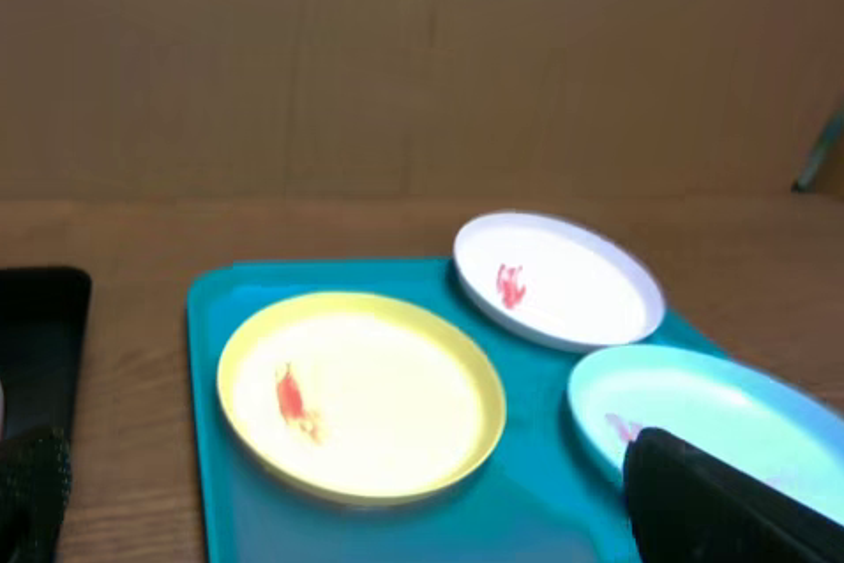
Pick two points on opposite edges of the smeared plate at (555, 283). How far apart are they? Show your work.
True size ≈ 18.2 cm
Edge pixels: (454, 242), (659, 324)
Size in the image = √((659 − 454)² + (324 − 242)²) = 221 px
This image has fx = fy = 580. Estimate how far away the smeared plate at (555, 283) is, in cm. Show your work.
Depth = focal length × true size ÷ size in the image = 580 × 18.2 ÷ 221 = 47.8 cm
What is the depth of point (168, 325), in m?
0.43
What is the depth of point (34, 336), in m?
0.40
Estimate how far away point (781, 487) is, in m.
0.36
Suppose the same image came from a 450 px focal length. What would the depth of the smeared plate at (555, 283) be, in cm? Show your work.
Depth = focal length × true size ÷ size in the image = 450 × 18.2 ÷ 221 = 37.1 cm
